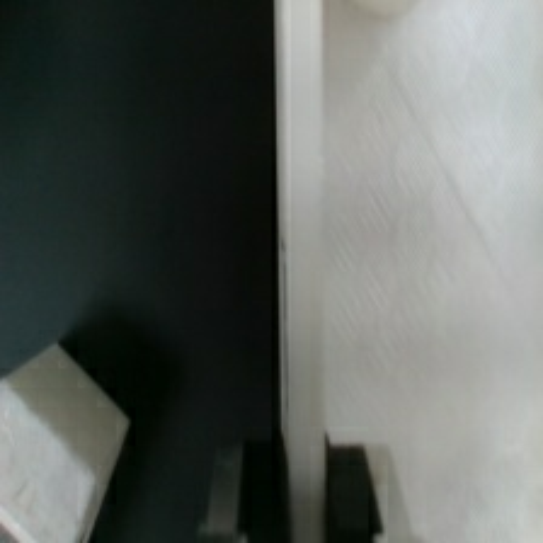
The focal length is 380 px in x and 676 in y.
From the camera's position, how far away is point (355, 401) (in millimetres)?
128

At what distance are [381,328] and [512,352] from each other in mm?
45

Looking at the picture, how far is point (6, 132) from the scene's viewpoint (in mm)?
130

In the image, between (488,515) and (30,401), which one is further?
(488,515)

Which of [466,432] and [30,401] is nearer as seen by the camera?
[30,401]

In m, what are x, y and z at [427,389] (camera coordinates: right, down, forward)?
(0.052, 0.023, 0.130)

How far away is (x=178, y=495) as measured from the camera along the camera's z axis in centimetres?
13.7

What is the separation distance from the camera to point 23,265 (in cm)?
13.1

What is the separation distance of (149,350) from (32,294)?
0.133 feet

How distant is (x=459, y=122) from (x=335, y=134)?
4.1cm

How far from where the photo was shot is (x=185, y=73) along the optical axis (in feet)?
0.43

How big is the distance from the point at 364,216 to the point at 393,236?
0.034ft

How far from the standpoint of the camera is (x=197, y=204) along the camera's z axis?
0.439 feet

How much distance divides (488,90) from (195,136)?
0.322ft

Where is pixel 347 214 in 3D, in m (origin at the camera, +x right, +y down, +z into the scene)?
(0.024, -0.010, 0.126)

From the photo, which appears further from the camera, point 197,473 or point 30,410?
point 197,473

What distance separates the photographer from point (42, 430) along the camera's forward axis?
10.8 cm

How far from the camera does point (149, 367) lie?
135mm

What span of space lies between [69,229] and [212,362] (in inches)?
2.17

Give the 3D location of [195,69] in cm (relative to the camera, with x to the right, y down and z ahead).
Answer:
(-2.8, -3.8, 13.2)

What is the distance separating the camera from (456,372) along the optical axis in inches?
5.13
